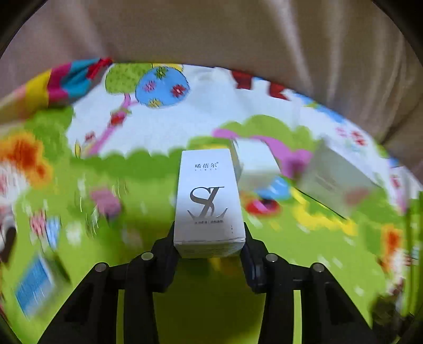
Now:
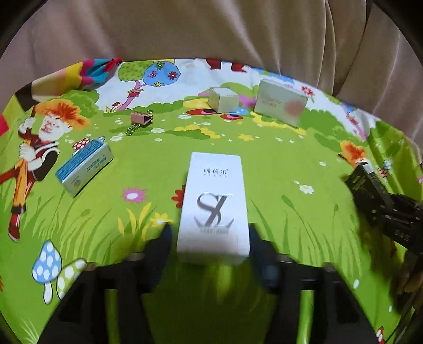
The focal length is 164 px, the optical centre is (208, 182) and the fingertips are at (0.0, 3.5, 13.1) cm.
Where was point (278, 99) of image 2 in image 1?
[340, 183]
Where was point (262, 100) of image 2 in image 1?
[317, 176]
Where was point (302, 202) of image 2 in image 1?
out of view
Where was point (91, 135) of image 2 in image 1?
[49, 208]
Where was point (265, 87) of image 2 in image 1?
[329, 161]
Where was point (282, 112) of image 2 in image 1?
[338, 199]
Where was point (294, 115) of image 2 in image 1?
[352, 204]
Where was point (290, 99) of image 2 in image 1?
[356, 186]
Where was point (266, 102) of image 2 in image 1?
[323, 182]
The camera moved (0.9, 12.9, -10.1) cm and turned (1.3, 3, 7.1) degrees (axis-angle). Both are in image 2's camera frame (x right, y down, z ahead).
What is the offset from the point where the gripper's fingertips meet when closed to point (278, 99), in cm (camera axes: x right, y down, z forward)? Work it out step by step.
In image 1: (340, 183)
Lens distortion: too large to triangulate
Depth by eye ≈ 23.7 cm
Right of the camera ≈ 12.0 cm
Down from the camera ≈ -14.3 cm
Offset = (right, down, depth) - fingertips = (12.0, -14.3, 23.7) - (0.0, 3.5, 13.1) = (12.0, -17.8, 10.6) cm
Between the fingers? no
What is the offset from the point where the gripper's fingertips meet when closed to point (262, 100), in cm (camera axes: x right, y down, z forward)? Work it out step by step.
In image 1: (317, 176)
Lens distortion: too large to triangulate
Depth by eye ≈ 25.0 cm
Right of the camera ≈ 9.4 cm
Down from the camera ≈ -14.5 cm
Offset = (right, down, depth) - fingertips = (9.4, -14.5, 25.0) - (0.0, 3.5, 13.1) = (9.4, -18.0, 11.9) cm
Between the fingers? no
